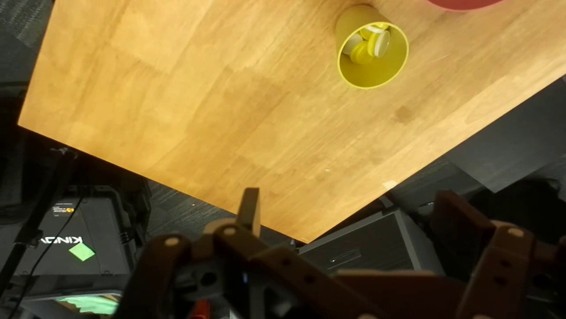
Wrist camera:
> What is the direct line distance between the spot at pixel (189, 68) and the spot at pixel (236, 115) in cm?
The distance of the spot at pixel (189, 68) from the spot at pixel (236, 115) is about 9.9 cm.
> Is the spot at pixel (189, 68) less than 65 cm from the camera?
Yes
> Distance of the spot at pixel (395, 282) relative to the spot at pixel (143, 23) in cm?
From the spot at pixel (143, 23) to the spot at pixel (395, 282) it is 42.4 cm.
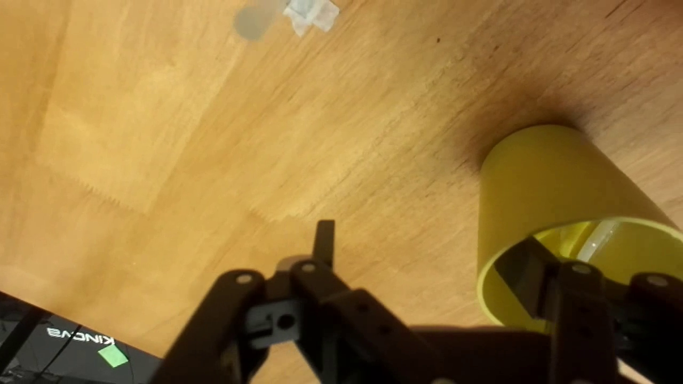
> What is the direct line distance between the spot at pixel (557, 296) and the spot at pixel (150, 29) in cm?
The distance of the spot at pixel (557, 296) from the spot at pixel (150, 29) is about 20.8 cm.
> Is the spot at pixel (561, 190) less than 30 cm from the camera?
Yes
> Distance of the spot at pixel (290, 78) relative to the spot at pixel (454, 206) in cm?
From the spot at pixel (454, 206) to the spot at pixel (290, 78) it is 12.4 cm.
